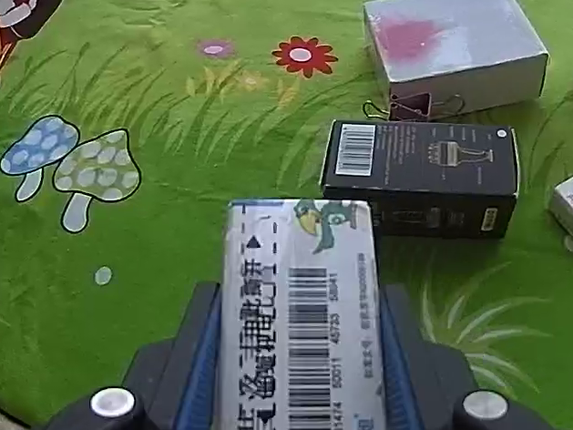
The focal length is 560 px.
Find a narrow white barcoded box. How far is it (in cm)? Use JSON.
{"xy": [305, 369], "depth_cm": 10.1}
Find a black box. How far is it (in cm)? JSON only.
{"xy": [422, 178], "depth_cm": 23.1}
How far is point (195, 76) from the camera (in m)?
0.339
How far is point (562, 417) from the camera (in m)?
0.198
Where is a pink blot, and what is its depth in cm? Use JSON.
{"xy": [407, 39], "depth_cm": 28.7}
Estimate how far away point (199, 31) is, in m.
0.361
